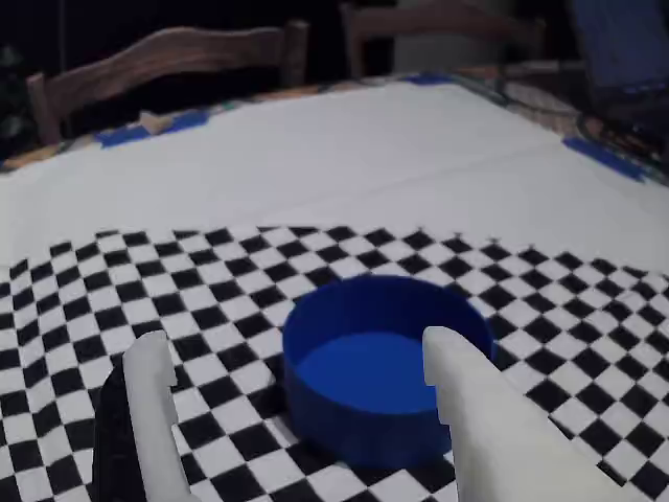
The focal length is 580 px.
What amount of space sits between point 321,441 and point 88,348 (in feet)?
0.499

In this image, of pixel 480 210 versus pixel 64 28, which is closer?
pixel 480 210

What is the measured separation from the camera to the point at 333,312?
0.311m

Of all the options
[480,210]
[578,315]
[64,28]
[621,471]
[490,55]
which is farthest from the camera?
[490,55]

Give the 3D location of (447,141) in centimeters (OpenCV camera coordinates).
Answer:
(7.5, -11.0, 58.9)

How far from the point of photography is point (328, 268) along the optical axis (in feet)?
1.259

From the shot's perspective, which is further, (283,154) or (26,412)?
(283,154)

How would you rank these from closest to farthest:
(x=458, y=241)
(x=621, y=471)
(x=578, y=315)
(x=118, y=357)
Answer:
1. (x=621, y=471)
2. (x=118, y=357)
3. (x=578, y=315)
4. (x=458, y=241)

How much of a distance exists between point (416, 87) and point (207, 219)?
42.9 centimetres

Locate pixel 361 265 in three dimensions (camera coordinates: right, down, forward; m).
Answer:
(-0.010, 0.012, 0.389)

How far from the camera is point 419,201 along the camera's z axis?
0.471 meters

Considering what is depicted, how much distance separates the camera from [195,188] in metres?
0.472

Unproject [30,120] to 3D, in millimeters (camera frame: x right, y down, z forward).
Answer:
(-673, -246, 895)

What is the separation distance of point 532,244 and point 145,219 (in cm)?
30.2

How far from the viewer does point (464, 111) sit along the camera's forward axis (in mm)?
687

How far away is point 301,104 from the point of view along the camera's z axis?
2.216 ft

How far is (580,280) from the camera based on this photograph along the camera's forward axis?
38.2cm

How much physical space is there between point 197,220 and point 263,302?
120mm

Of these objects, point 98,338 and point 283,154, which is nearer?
point 98,338

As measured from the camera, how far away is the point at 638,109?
0.745m

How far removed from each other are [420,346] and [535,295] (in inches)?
3.76

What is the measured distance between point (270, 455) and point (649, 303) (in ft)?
0.899

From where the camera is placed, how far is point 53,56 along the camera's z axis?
0.923 meters
